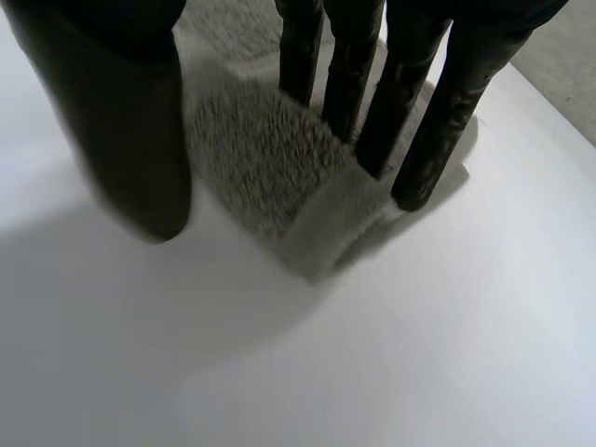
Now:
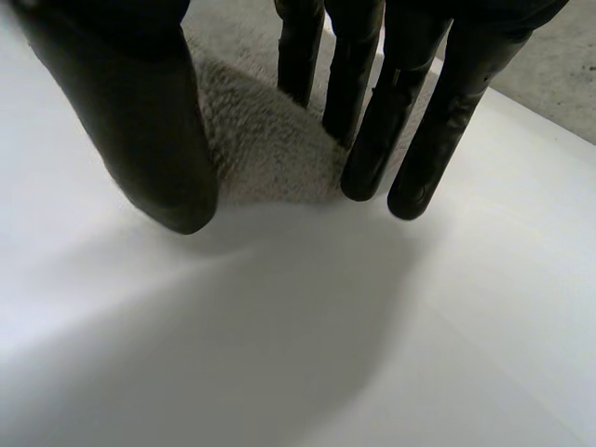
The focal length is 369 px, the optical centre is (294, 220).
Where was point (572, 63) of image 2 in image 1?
out of view
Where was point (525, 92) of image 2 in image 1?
out of view
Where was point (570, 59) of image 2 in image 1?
out of view
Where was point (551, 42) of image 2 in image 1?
out of view
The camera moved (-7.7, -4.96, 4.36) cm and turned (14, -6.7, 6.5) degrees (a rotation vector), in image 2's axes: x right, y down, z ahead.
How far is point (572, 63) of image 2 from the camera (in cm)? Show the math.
Same point in image 1: out of view, so can't triangulate
Depth by eye ≈ 49.7 cm
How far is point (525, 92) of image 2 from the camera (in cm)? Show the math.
Same point in image 1: out of view, so can't triangulate
Depth by eye ≈ 54.1 cm
